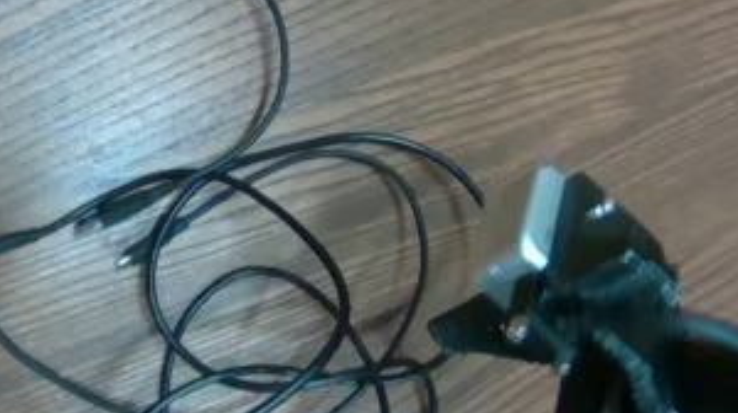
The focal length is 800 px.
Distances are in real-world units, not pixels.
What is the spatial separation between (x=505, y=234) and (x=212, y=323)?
0.673 feet

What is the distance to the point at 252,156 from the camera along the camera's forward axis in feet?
1.354

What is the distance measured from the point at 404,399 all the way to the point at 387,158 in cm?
13.4

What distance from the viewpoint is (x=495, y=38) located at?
1.551 ft

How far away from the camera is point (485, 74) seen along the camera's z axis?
47.0cm

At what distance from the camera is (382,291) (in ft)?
1.460

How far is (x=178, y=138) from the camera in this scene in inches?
15.69

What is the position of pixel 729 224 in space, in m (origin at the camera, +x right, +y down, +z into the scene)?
(0.221, 0.012, 0.541)

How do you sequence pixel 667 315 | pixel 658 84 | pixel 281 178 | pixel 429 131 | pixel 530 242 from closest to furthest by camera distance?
1. pixel 530 242
2. pixel 667 315
3. pixel 281 178
4. pixel 429 131
5. pixel 658 84

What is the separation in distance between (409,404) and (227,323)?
116mm

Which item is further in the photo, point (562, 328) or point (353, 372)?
point (353, 372)

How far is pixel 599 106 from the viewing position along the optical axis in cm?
50.2

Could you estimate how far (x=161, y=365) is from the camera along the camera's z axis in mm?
395

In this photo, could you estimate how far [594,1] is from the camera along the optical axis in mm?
499

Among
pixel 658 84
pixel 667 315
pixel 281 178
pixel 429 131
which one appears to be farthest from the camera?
pixel 658 84

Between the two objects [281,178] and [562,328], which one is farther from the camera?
[281,178]

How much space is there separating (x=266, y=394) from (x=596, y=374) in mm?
199

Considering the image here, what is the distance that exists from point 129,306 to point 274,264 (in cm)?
7.9

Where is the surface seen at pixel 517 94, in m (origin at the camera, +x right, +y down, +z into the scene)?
(0.082, -0.063, 0.479)

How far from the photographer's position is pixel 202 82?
0.404 meters

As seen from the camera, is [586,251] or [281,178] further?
[281,178]

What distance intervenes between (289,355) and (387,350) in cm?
5.7

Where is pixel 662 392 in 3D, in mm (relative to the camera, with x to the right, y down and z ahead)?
(90, 58, 266)
